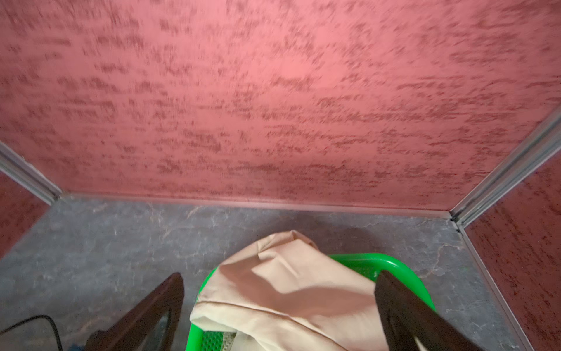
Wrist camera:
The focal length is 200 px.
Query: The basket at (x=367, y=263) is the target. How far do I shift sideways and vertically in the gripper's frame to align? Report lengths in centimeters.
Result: right 16.2, down 20.5
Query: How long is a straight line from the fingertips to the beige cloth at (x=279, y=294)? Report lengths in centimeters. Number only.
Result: 16.9
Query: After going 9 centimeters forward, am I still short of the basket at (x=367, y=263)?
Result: Yes.
